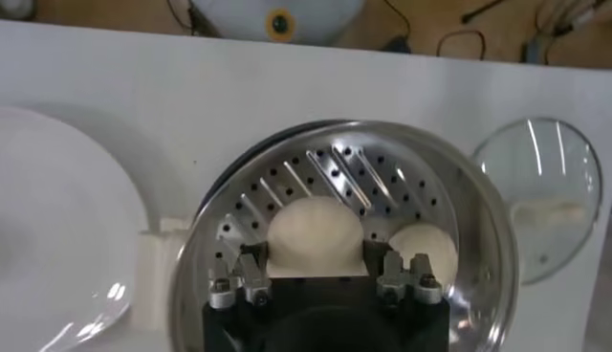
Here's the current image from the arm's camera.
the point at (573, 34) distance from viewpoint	132.6 cm
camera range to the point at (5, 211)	39.1 cm
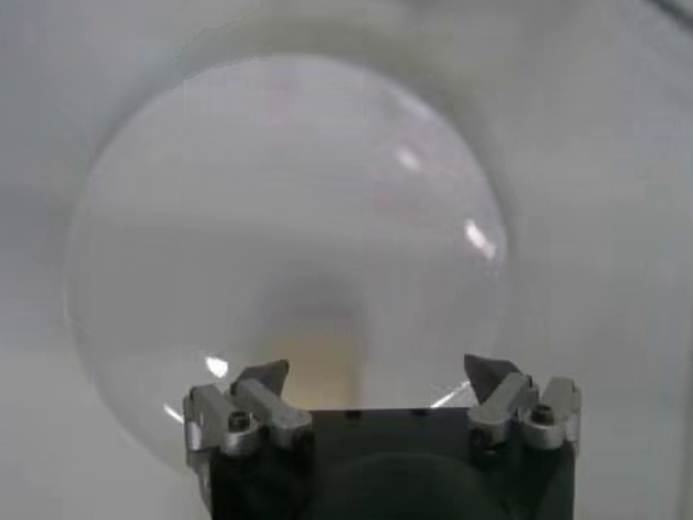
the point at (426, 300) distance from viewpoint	36.1 cm
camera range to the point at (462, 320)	36.2 cm
